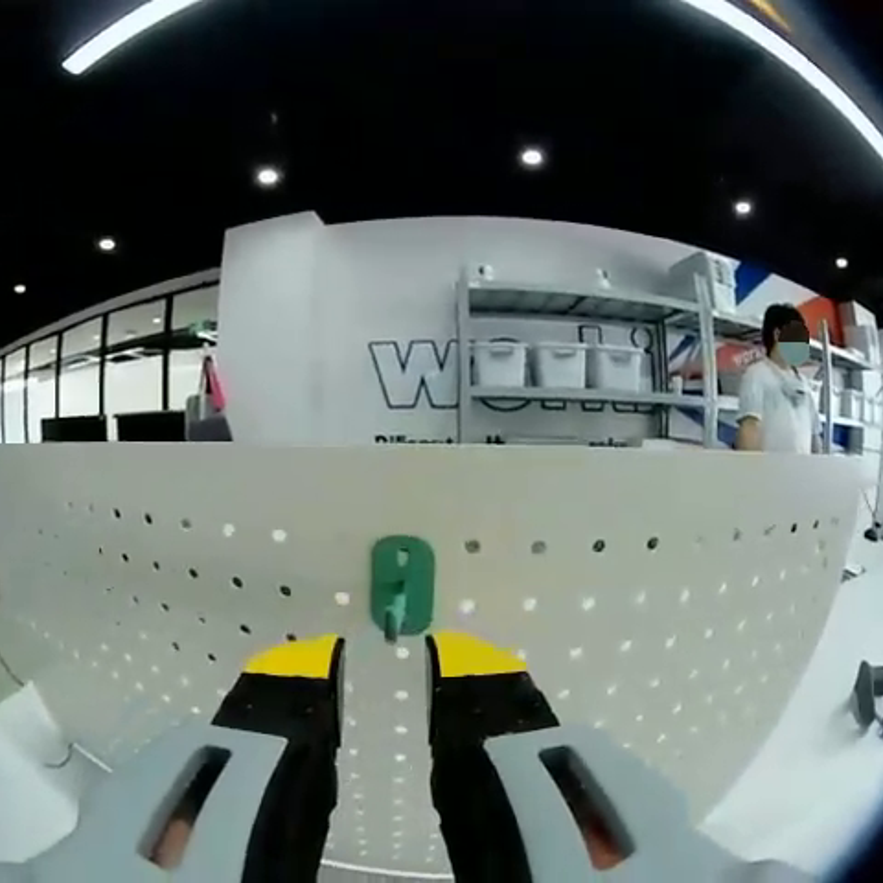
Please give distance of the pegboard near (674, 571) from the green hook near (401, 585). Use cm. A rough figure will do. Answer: Just about 12 cm.
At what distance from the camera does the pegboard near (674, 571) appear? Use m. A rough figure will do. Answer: It's 0.13 m away.
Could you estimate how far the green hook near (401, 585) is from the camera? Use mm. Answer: It's roughly 148 mm from the lens.
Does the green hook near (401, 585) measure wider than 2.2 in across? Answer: no
